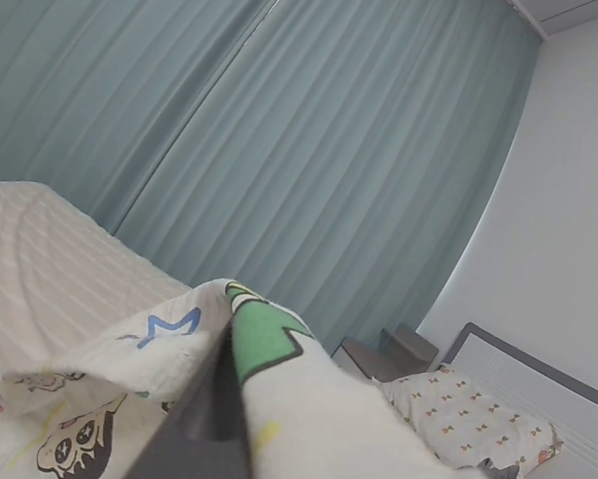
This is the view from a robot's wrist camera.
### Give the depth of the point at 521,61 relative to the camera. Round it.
It's 178 cm away.

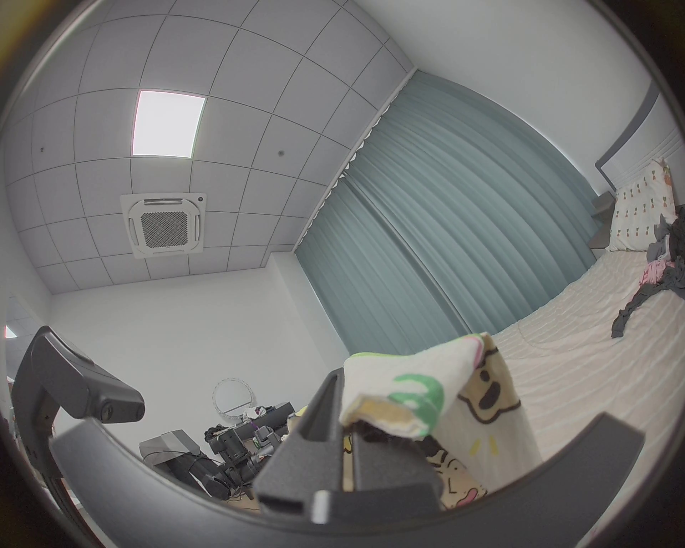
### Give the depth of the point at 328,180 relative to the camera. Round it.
It's 242 cm away.

